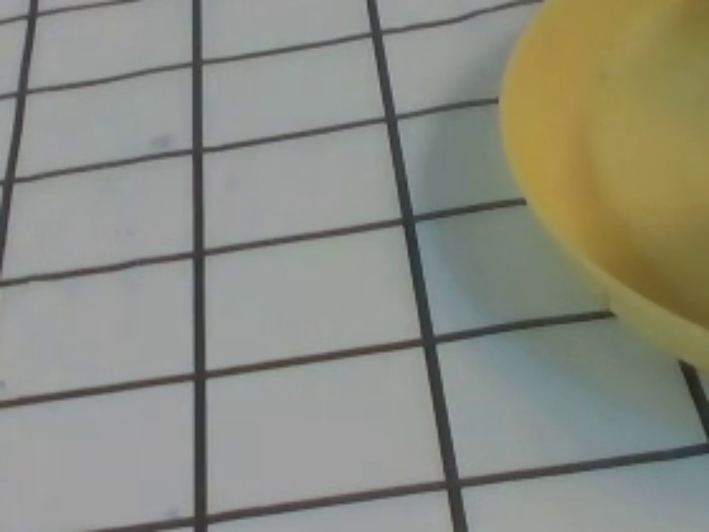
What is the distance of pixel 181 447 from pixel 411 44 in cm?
14.2

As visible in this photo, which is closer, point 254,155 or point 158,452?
point 158,452

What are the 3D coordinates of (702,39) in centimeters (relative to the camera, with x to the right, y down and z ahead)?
(8.3, -5.4, 37.8)

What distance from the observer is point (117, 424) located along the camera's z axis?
12.51 inches

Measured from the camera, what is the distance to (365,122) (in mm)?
382

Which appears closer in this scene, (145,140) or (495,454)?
(495,454)

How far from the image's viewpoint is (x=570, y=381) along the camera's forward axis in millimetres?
306

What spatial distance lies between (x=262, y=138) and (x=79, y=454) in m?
0.107

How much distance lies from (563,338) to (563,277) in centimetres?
1.8

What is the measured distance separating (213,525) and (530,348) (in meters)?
0.074

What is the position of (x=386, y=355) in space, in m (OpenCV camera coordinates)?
(0.007, 0.019, 0.320)

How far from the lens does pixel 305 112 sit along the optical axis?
39.0 cm

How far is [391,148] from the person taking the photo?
1.223ft

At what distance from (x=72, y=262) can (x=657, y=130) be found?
13.9 cm

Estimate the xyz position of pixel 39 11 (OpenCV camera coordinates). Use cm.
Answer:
(-9.3, -7.5, 45.2)

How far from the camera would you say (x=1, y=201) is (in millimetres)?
384

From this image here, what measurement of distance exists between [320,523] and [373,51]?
0.157m

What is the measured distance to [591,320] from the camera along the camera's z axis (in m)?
0.317

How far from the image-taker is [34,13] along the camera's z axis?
451 mm

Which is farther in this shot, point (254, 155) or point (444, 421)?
point (254, 155)

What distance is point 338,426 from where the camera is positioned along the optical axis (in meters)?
0.307
